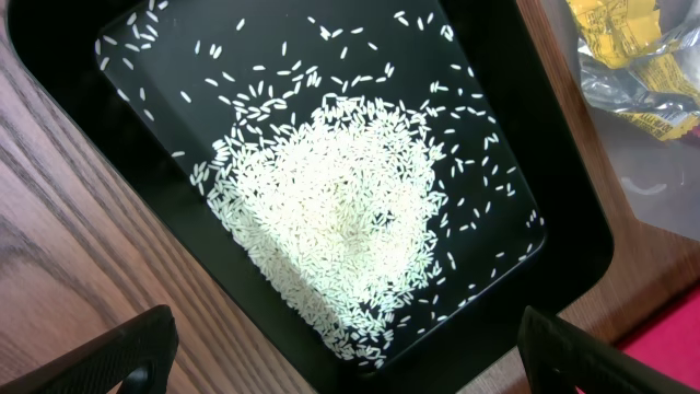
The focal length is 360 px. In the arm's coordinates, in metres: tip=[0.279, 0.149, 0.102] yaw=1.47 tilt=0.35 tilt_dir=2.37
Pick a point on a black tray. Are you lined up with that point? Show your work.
Black tray: pixel (51, 33)
Spot straight below the gripper: (306, 222)
Gap right in the image ≈ -0.102 m
Gap up in the image ≈ 0.089 m
Image right, in the arm's axes = (cos(yaw), sin(yaw)) = (cos(1.47), sin(1.47)) = (0.101, 0.995)
Image up, in the arm's axes = (-sin(yaw), cos(yaw)) = (-0.995, 0.101)
Move = gap right · image right + gap up · image up = -0.102 · (0.101, 0.995) + 0.089 · (-0.995, 0.101) = (-0.099, -0.093) m
Goal = tip + move = (0.279, 0.149) + (-0.099, -0.093) = (0.180, 0.056) m
Distance to move = √((-0.099)² + (-0.093)²) = 0.136 m
Lined up (within 0.02 m)? 0.136 ≥ 0.02, so no
